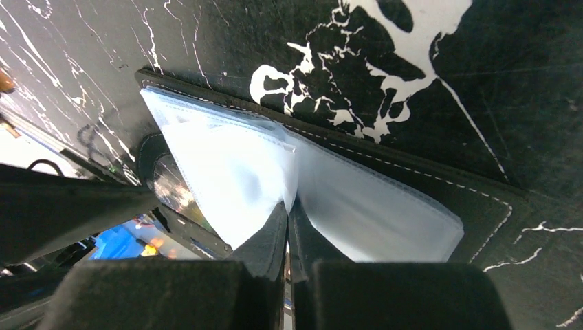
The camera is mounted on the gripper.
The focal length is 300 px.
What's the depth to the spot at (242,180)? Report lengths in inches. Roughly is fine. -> 6in.
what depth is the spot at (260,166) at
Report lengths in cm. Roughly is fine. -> 13cm.
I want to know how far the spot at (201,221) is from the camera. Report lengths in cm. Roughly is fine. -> 29cm.
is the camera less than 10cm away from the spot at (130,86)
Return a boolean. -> False
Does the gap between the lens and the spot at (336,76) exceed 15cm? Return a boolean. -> False
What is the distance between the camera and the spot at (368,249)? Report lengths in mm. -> 124mm.
